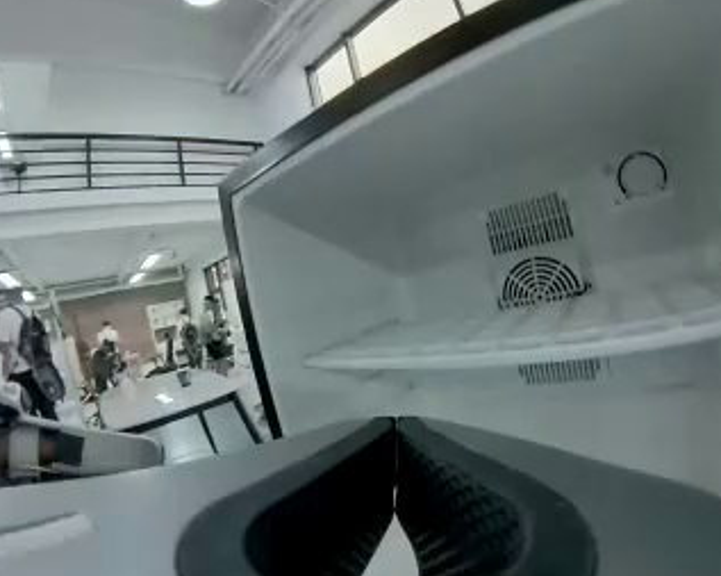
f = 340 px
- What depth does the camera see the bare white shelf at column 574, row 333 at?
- ~0.184 m
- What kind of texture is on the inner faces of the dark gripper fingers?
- They have a bumpy, ridged texture.
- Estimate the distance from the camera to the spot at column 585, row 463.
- ~0.069 m
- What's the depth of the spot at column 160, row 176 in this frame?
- ~4.119 m
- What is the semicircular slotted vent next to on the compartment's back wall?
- It is just below a rectangular vent with vertical slots.
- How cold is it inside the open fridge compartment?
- The photo can't show its temperature.
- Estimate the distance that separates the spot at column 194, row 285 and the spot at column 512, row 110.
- ~6.248 m
